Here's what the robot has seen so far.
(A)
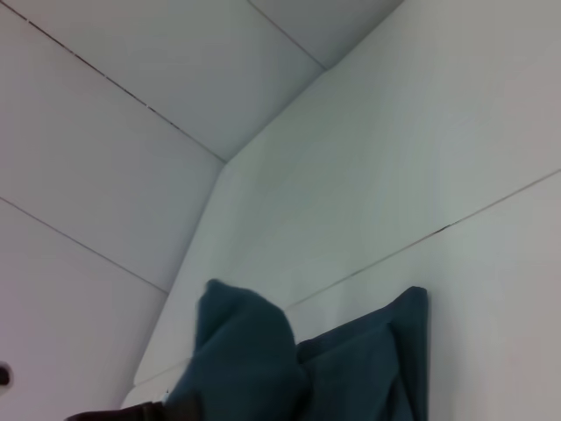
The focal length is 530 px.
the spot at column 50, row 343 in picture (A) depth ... 36.4 in
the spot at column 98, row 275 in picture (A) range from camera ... 40.2 in
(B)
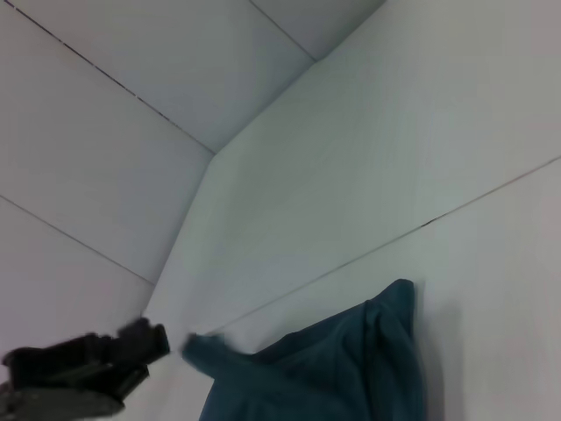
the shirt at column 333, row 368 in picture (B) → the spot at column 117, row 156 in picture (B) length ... 34.1 in
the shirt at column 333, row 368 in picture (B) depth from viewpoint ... 15.6 in
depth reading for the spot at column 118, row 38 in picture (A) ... 42.7 in
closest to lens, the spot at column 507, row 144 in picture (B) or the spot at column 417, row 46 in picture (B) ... the spot at column 507, row 144 in picture (B)
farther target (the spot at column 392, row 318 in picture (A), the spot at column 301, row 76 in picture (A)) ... the spot at column 301, row 76 in picture (A)
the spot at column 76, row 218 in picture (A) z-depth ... 40.5 in
